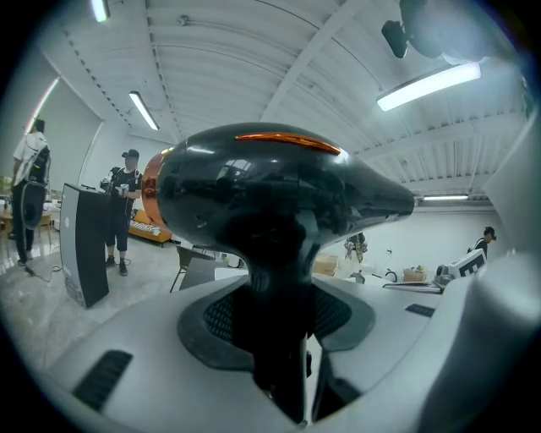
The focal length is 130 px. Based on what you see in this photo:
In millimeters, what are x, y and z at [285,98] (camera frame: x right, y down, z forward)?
(175, -1535, 1343)

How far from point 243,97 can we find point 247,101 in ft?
0.282

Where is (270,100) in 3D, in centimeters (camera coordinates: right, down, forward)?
(-2.8, -159.1, 142.8)

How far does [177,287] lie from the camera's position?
1319mm

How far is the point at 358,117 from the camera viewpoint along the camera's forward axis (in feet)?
4.166

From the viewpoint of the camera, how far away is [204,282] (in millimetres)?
614

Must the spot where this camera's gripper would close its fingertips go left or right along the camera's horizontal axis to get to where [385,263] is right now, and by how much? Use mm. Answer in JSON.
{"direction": "right", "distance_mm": 3921}

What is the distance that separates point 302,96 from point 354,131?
0.958 m

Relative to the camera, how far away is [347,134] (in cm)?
167.2

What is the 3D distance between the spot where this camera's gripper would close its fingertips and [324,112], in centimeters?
207.5

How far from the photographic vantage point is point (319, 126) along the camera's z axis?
5.597 feet

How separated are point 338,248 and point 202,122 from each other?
6.075 metres

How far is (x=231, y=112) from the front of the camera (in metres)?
1.754

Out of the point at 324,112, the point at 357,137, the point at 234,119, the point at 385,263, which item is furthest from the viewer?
the point at 385,263

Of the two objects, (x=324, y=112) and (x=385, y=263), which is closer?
(x=324, y=112)

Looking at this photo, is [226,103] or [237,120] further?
[237,120]

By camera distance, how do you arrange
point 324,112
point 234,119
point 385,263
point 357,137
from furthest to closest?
point 385,263 → point 234,119 → point 357,137 → point 324,112

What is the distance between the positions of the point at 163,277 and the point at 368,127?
143.33 inches

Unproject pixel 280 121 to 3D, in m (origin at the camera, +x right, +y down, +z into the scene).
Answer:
(0.133, -1.519, 1.813)

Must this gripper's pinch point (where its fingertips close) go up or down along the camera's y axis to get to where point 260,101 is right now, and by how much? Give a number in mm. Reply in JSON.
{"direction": "up", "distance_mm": 1673}

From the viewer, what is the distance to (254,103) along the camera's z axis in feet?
5.026

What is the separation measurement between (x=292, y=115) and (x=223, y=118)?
125.5 centimetres

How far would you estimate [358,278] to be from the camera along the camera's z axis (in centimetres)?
174.3

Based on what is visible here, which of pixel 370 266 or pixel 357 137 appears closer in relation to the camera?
pixel 357 137

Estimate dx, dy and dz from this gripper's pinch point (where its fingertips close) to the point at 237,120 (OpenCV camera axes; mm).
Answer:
(-636, -1743, 1842)

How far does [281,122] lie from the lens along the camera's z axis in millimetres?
1827

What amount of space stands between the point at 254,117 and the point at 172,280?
282.4cm
